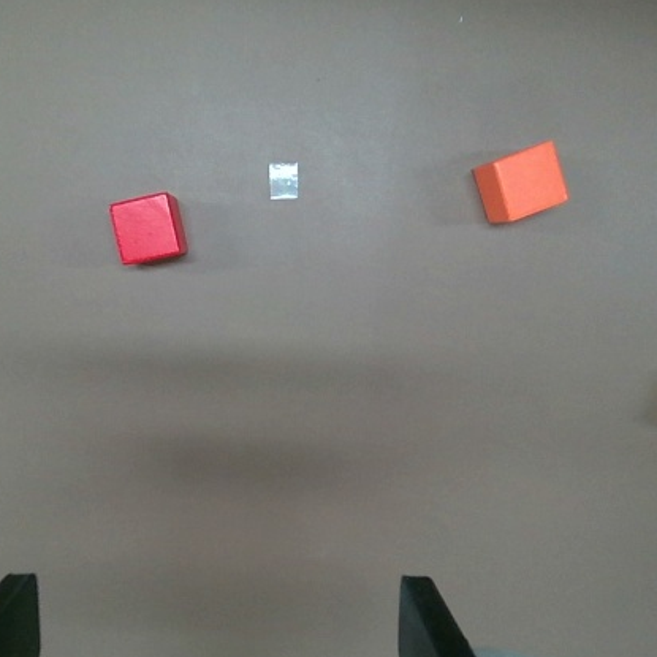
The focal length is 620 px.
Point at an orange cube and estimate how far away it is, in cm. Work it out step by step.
Position in the image: (520, 182)
Endpoints: (511, 154), (531, 216)
Size in the image = √((531 - 511)² + (216 - 154)²) = 65 px
Real size ≈ 5.1 cm
Distance = focal length · real size / size in the image = 620 · 5.1 / 65 = 48.6 cm
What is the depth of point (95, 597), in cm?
60.4
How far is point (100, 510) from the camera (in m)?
0.585
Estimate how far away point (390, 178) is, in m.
0.525
